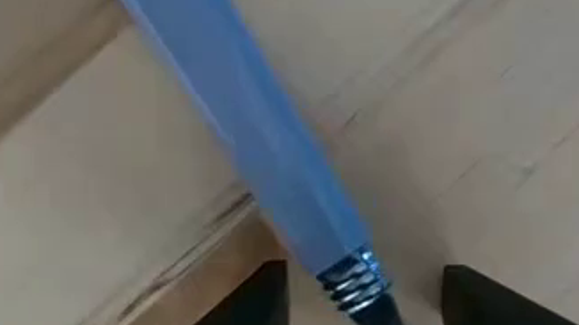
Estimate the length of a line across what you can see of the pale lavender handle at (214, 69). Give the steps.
Actual span ≈ 1.4 cm
Endpoints: (185, 88), (256, 44)
Apparent span = √((256 - 185)² + (88 - 44)²) = 84 px
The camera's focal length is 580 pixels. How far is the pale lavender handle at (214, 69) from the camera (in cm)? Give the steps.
Distance = focal length · actual span / apparent span = 580 · 1.4 / 84 = 9.7 cm
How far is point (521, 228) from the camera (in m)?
0.106
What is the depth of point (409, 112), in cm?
10.6
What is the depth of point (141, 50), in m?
0.106
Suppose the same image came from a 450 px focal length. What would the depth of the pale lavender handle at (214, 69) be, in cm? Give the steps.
Distance = focal length · actual span / apparent span = 450 · 1.4 / 84 = 7.5 cm
